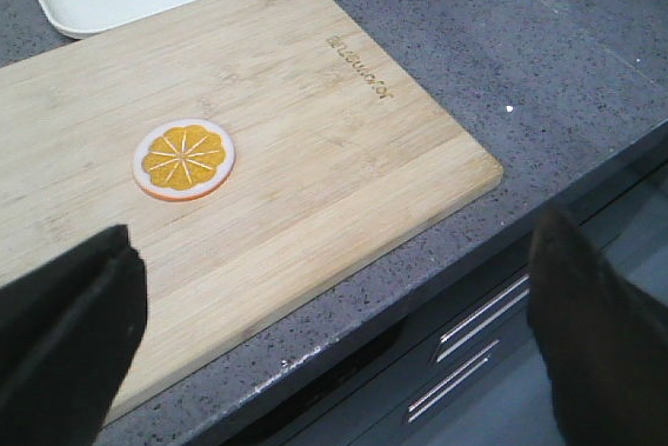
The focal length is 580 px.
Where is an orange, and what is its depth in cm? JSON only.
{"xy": [182, 160], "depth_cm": 33.4}
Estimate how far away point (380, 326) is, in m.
0.314
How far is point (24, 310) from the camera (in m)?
0.071
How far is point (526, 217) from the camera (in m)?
0.343
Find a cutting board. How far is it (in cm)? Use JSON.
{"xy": [353, 160], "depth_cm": 34.5}
